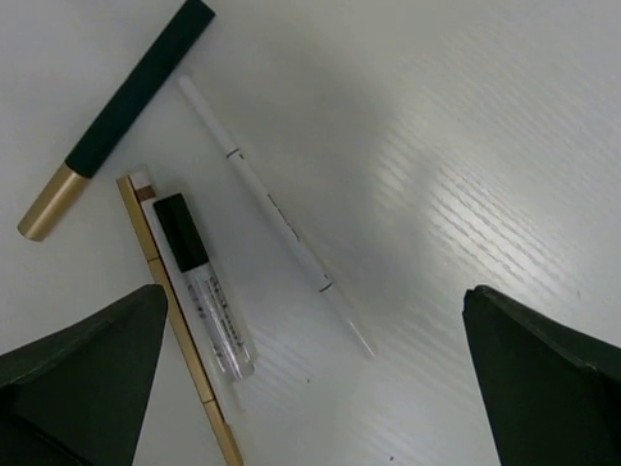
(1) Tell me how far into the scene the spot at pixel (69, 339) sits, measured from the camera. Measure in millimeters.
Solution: 101 millimeters
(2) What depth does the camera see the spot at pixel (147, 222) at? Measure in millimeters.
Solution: 234 millimeters
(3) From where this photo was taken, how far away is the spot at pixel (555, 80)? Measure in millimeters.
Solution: 211 millimeters
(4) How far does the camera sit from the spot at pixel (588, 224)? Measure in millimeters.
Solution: 220 millimeters
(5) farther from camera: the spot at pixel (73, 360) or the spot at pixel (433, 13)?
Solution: the spot at pixel (433, 13)
